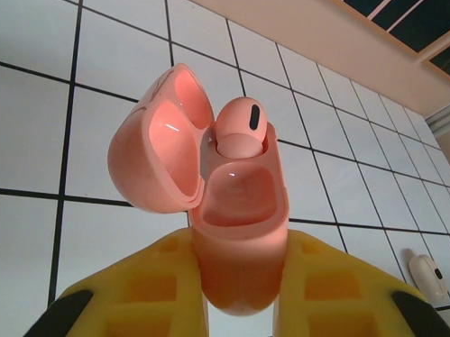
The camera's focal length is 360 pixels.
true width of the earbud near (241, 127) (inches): 0.6
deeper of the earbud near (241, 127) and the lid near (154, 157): earbud
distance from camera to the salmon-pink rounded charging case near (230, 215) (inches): 3.2
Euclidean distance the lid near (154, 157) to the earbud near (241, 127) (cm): 3.6
